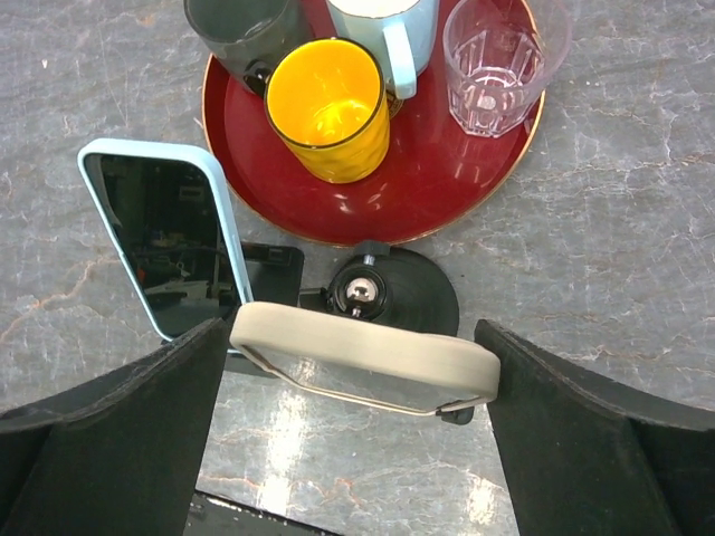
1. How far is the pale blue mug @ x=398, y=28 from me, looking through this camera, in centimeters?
29.2 cm
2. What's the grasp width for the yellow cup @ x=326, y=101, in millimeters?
85 mm
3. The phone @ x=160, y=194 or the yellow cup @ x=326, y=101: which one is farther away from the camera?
the yellow cup
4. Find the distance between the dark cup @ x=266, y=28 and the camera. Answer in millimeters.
329 mm
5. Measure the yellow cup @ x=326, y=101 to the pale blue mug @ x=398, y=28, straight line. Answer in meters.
0.107 m
